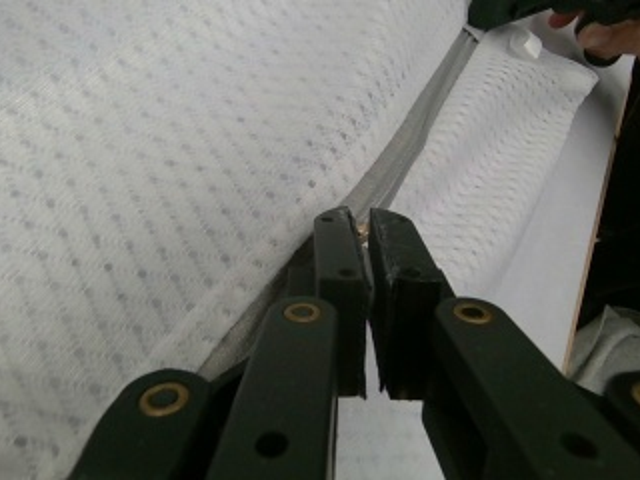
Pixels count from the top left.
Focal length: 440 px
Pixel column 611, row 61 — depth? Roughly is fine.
About 288 millimetres.

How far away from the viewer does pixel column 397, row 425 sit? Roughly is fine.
I'd say 141 millimetres.

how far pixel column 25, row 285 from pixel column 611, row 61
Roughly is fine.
Looks like 347 millimetres.

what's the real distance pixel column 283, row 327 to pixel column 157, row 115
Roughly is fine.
~89 millimetres

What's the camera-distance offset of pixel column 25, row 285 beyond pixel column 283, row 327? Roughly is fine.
Roughly 31 millimetres farther from the camera.

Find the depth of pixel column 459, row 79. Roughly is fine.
It's roughly 210 millimetres from the lens.

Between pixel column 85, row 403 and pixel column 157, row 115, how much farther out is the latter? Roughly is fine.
It's 33 millimetres deeper.

